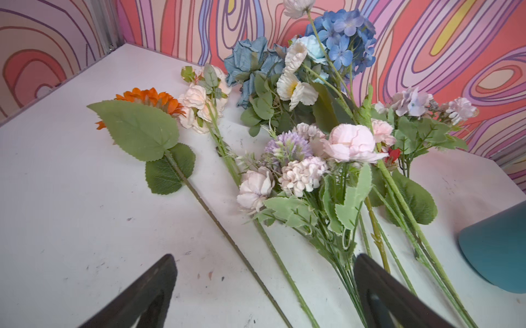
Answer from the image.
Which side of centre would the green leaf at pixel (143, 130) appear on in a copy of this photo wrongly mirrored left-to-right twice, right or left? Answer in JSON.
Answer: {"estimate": "left"}
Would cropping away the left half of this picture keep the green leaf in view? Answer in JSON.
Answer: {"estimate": "no"}
